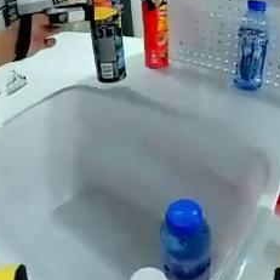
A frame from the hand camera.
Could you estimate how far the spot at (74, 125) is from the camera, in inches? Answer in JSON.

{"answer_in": 20.0}

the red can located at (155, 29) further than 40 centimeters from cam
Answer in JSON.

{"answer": true}

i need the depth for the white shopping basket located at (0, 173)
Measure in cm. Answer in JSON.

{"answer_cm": 40.4}

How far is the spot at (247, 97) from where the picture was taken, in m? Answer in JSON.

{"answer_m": 0.524}

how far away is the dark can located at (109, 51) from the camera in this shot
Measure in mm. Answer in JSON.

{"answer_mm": 505}

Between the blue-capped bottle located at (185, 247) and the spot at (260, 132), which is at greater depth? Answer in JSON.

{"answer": "spot at (260, 132)"}

